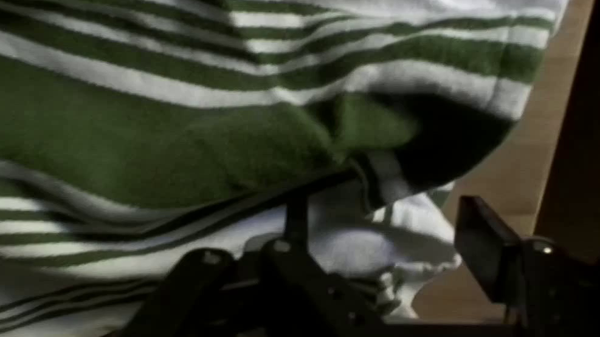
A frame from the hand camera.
1. Report the point-to-point distance between the surface at (x=300, y=222) and the surface at (x=31, y=62).
about 12.2 centimetres
2. What's the depth of the surface at (x=31, y=62) in this frame?
about 17.2 centimetres
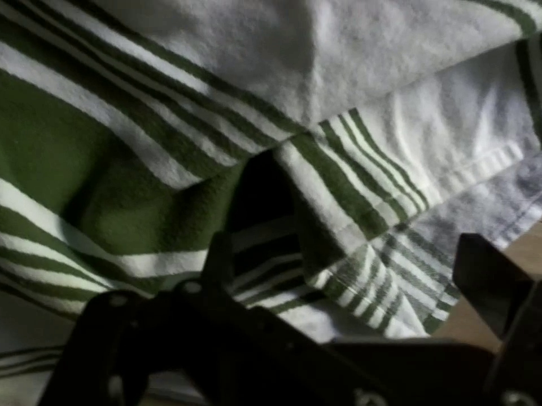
3. Report the point-to-point distance between the surface at (x=84, y=18) and the surface at (x=525, y=345).
about 21.5 centimetres
4. What's the depth of the surface at (x=84, y=18) in this frame?
about 19.7 centimetres
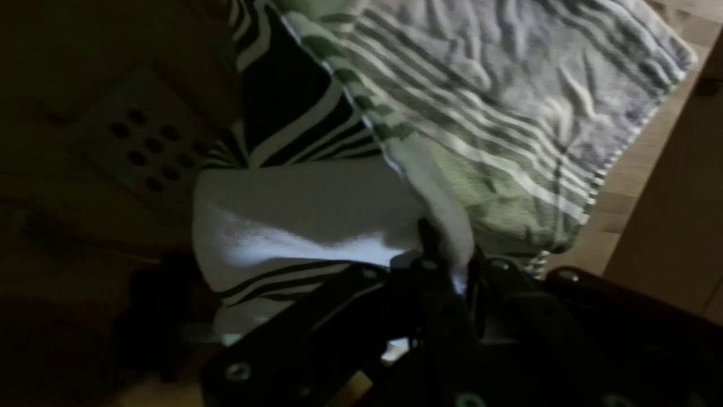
5. Report the point-to-point distance between the surface at (x=200, y=71) and the surface at (x=42, y=221).
about 18.9 centimetres
6. What's the depth of the surface at (x=73, y=21) in this frame?
about 30.8 centimetres
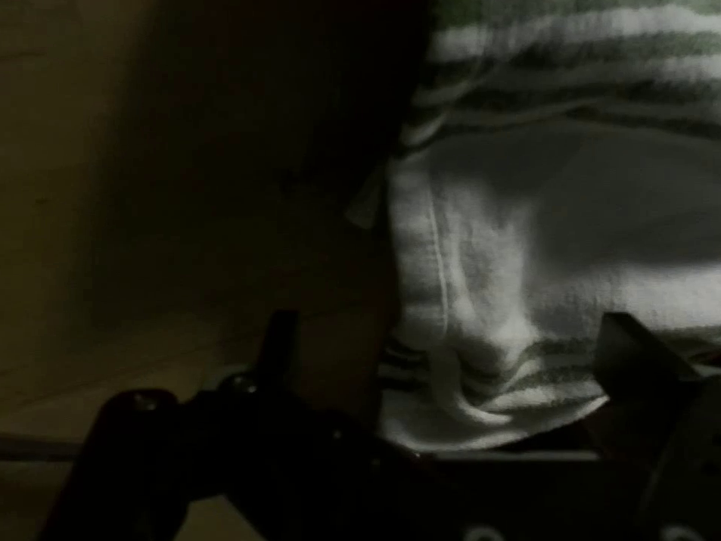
7. Report the point-to-point distance between the surface at (x=563, y=220) and the surface at (x=451, y=380).
about 6.5 centimetres
8. What's the depth of the surface at (x=523, y=256) in this frame?
about 18.0 centimetres
